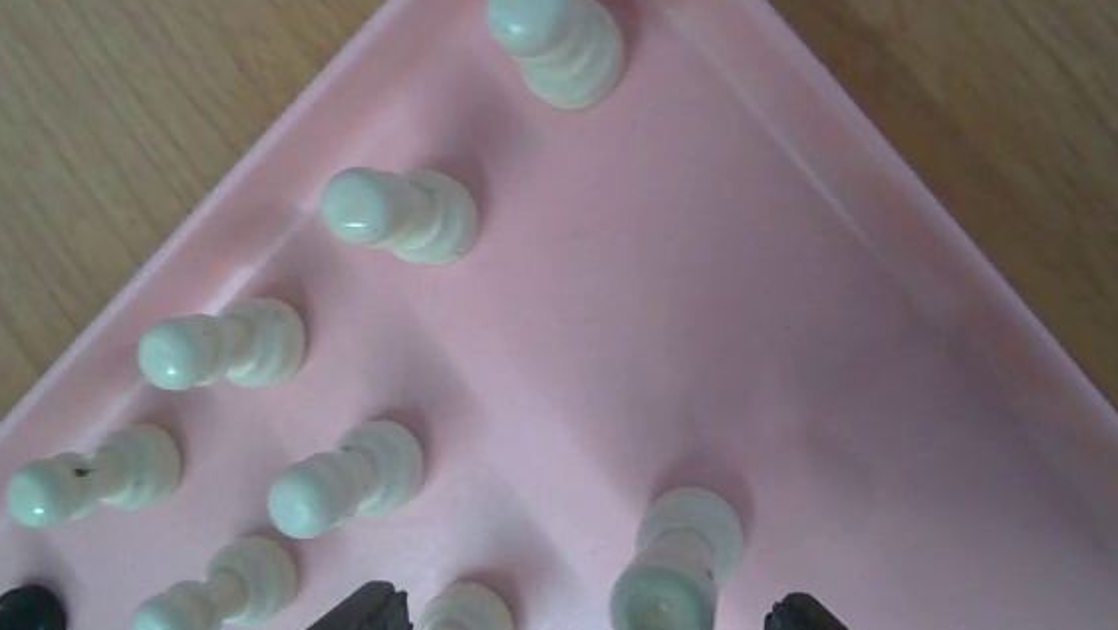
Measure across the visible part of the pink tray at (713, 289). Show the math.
Actual size ≈ 16.4 cm
Edge pixels: (54, 367), (1073, 367)
Apparent size = 1073 − 54 = 1019 px
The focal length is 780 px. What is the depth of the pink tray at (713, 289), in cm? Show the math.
Distance from the camera = focal length × actual size / apparent size = 780 × 16.4 / 1019 = 12.6 cm
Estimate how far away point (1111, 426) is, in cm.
9.7
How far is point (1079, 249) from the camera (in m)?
0.108
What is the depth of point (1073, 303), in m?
0.109
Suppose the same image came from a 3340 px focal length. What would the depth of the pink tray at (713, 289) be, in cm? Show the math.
Distance from the camera = focal length × actual size / apparent size = 3340 × 16.4 / 1019 = 53.8 cm
